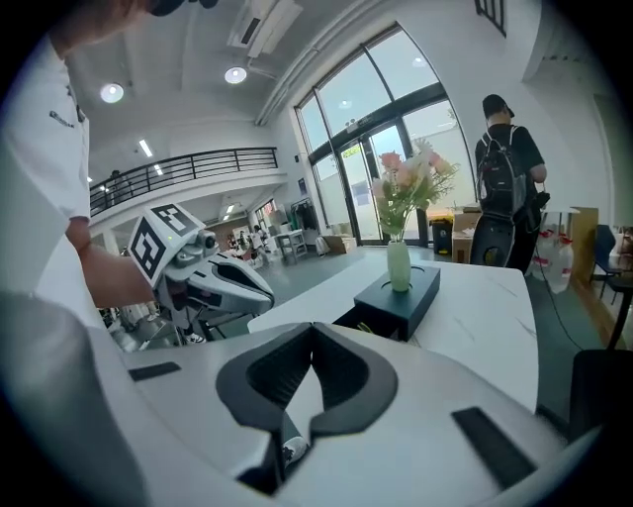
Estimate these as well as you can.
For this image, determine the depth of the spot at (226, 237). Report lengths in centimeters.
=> It's about 575.1 cm away.
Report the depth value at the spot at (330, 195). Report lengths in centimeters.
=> I'd say 393.5 cm.
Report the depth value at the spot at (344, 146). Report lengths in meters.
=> I'd estimate 3.016 m.
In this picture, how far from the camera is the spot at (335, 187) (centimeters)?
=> About 371.2 cm.
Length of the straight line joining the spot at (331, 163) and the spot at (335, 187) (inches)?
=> Close to 24.6 in.
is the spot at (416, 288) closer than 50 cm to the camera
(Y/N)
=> Y
